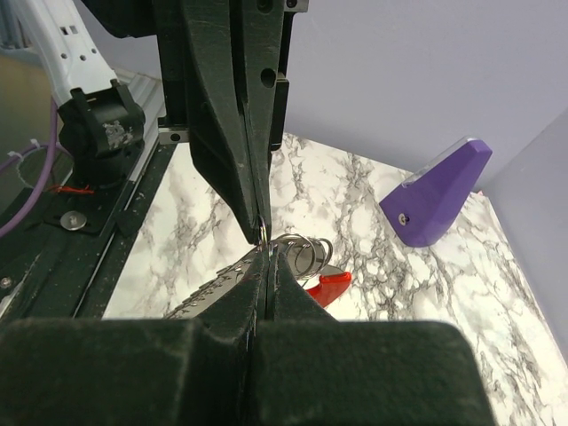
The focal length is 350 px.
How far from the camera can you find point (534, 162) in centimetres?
74.3

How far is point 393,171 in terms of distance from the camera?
2.512 feet

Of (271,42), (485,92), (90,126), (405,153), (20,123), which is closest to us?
(271,42)

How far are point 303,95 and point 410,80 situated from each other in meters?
0.21

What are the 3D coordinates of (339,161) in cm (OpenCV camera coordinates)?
(11.0, -11.2, 72.6)

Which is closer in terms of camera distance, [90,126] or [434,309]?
[90,126]

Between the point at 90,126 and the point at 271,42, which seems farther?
the point at 90,126

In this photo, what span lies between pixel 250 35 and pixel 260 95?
27 millimetres

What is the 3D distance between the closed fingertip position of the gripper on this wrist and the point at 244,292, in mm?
50

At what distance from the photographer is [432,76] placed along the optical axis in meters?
0.67

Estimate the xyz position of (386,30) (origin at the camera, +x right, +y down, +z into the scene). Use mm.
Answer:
(176, -324, 608)

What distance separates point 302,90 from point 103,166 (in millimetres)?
408

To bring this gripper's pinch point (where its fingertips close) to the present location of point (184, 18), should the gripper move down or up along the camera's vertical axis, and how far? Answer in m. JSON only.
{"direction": "up", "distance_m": 0.104}

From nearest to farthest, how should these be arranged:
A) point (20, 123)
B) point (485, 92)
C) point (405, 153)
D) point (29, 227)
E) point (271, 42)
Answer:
point (271, 42) < point (29, 227) < point (20, 123) < point (485, 92) < point (405, 153)

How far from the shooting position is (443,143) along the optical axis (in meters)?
0.78

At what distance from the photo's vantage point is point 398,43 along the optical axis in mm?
624

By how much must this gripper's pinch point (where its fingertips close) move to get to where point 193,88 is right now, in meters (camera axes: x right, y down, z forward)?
(-0.041, -0.084, 0.027)

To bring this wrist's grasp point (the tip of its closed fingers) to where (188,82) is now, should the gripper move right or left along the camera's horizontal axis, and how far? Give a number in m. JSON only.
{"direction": "left", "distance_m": 0.044}

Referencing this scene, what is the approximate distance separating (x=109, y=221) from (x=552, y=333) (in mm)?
757

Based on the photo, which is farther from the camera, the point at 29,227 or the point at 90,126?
the point at 29,227

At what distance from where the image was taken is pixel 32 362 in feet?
0.10

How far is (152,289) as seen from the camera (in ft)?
1.41

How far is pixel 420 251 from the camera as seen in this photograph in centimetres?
63.2

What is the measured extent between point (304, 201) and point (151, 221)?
0.26m

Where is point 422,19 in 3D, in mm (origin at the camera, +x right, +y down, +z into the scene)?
(233, -336, 592)

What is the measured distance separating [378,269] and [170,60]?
479 millimetres

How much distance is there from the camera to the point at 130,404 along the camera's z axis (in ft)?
0.10
